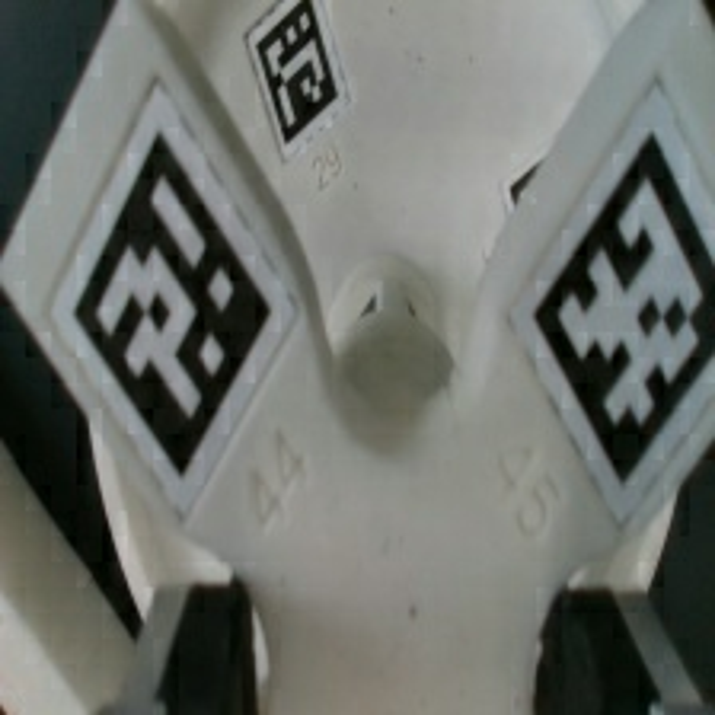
nearer the camera, the point at (17, 509) or the point at (432, 480)	The point at (432, 480)
